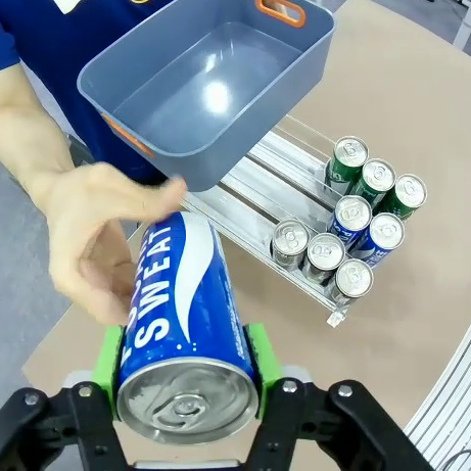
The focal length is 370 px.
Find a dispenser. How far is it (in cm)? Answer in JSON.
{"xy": [262, 196], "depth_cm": 64.0}
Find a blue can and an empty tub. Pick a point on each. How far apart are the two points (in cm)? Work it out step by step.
Blue can: pixel (184, 323), depth ≈ 12.2 cm
Empty tub: pixel (212, 88), depth ≈ 47.7 cm
Offset across the image ≈ 22.6 cm
Depth offset = 47.7 - 12.2 = 35.5 cm
Distance = √(offset across the image² + depth offset²) = √(22.6² + 35.5²) = 42.1 cm
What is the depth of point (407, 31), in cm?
69.7
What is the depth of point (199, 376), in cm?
10.9
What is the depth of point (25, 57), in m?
0.457
